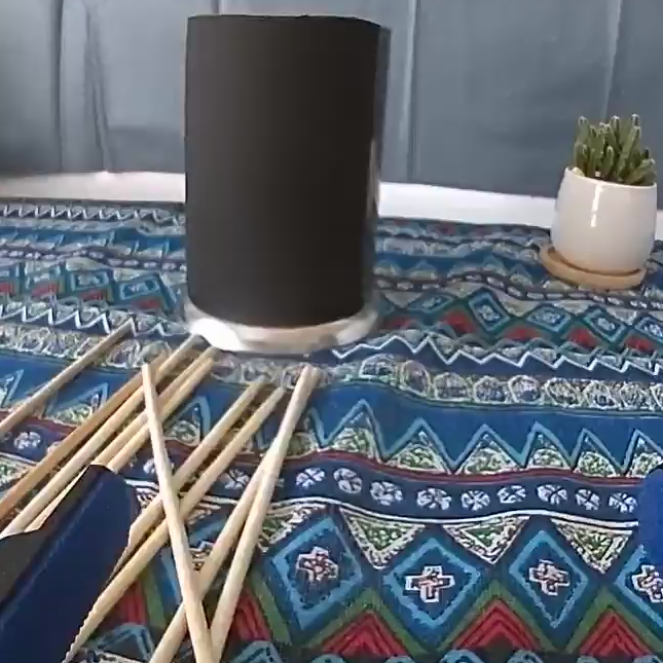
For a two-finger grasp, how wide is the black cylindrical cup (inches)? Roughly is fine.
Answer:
~4 in
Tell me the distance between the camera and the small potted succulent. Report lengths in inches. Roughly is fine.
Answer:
~16 in
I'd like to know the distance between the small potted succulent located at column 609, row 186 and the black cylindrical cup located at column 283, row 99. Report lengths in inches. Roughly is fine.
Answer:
~10 in
